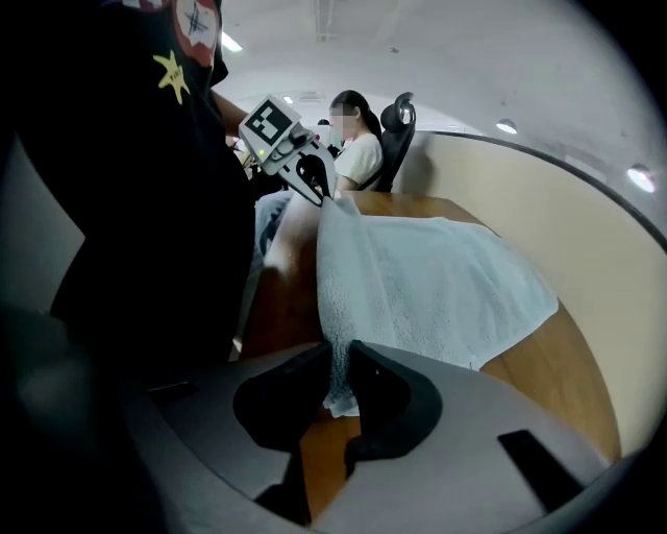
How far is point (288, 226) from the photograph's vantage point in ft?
0.950

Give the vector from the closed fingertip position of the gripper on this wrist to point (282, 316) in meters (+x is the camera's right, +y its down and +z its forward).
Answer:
(-0.052, 0.002, 0.051)

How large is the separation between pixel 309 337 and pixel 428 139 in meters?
0.935

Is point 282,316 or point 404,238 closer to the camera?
point 282,316

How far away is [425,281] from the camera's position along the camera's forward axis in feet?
0.596

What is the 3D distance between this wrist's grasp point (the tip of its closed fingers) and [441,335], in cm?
11.8

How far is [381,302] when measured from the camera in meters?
0.150

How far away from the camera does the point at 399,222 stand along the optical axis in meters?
0.296

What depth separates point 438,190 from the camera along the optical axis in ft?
1.925

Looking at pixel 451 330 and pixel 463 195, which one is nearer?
pixel 451 330

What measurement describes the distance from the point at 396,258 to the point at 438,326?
104mm

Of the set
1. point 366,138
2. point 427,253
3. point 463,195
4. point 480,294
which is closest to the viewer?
point 480,294

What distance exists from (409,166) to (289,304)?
986mm

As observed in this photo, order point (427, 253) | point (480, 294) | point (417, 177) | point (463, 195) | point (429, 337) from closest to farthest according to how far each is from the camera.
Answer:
point (429, 337)
point (480, 294)
point (427, 253)
point (463, 195)
point (417, 177)

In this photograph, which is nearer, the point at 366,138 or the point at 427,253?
the point at 427,253

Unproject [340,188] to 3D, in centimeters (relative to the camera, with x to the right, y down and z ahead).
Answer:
(0.7, -34.6, 66.6)

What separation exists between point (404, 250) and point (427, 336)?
12.8 cm

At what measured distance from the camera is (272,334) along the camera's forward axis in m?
0.142

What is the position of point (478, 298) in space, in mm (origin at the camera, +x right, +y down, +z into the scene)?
(180, 43, 160)

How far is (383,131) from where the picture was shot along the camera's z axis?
2.356 feet

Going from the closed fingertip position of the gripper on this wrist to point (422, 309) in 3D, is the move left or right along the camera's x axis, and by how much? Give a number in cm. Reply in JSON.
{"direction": "right", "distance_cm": 9.6}

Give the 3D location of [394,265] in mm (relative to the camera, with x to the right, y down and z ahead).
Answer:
(73, 0, 200)

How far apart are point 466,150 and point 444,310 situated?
0.632 meters

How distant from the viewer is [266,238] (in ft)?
2.823

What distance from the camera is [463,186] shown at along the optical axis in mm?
453

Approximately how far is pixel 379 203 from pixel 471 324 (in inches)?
14.30
